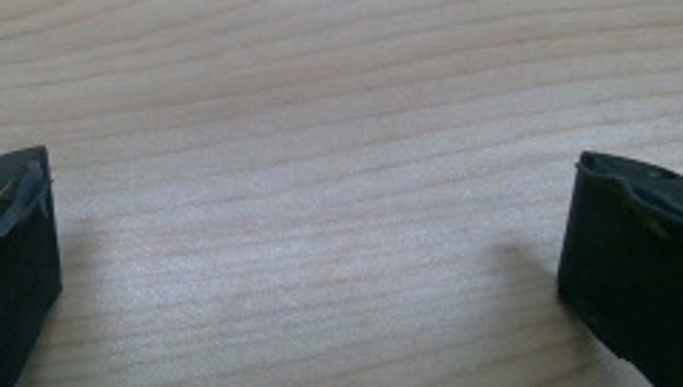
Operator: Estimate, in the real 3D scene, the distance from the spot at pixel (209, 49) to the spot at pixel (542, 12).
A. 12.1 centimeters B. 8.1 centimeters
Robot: B
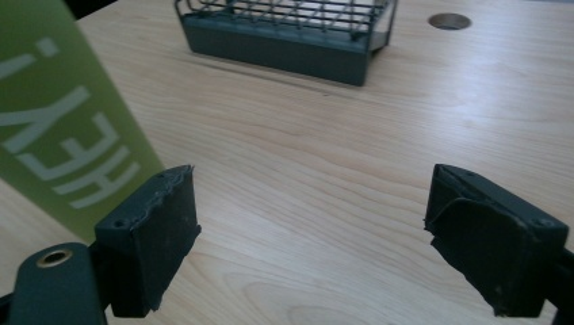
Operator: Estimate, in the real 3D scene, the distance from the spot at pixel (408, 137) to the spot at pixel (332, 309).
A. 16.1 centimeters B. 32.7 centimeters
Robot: A
